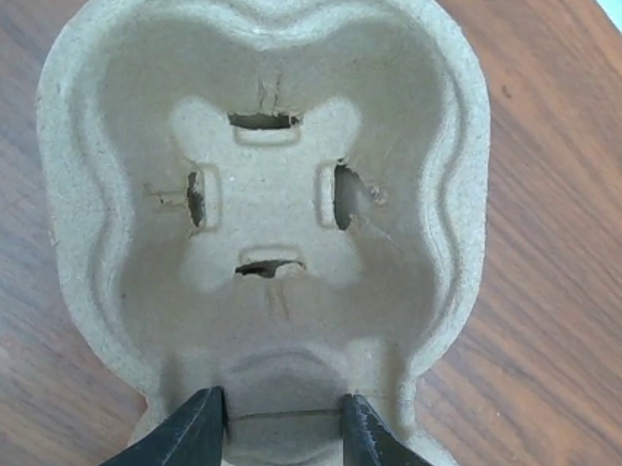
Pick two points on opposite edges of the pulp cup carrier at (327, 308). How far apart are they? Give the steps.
Physical size: about 9.8 cm
Edges: (70, 308), (470, 308)
Size in pixels = 470 - 70 = 400 px
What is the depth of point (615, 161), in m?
0.269
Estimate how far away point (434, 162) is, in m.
0.140
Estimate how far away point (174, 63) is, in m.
0.139
